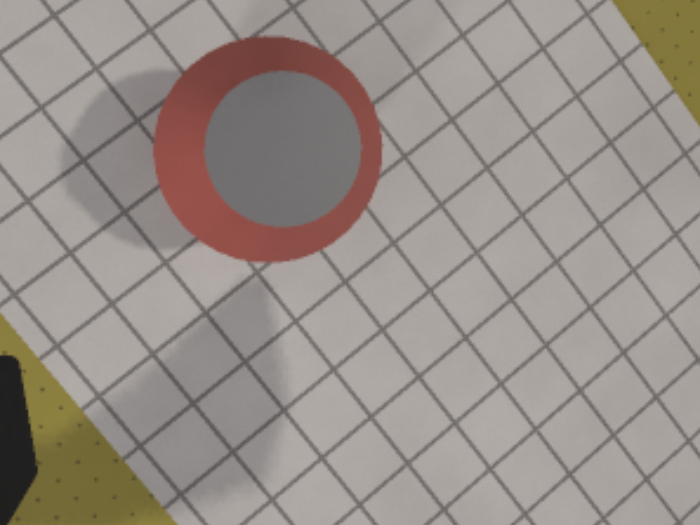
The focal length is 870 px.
The point at 232,253 vs the bottle @ 267,149: is the first one farther from the camera?
Answer: Yes
In three-dimensional space, how far apart are the point at 17,168 and the bottle @ 267,149 in cm?
Answer: Approx. 15.8 centimeters
How much distance lies between the point at 451,443 and the point at 71,149, point to point in cm?
Answer: Approx. 17.0 centimeters
depth of the point at 451,443
(in cm)
Answer: Approx. 32.6 centimeters
How far is the point at 684,189 from where the picture was taken in cm?
Answer: Approx. 32.8 centimeters
i need the depth for the point at 17,168
(in cm)
Answer: Approx. 29.1 centimeters
camera to the point at 411,102 distance pls
(in cm)
Answer: Approx. 30.8 centimeters
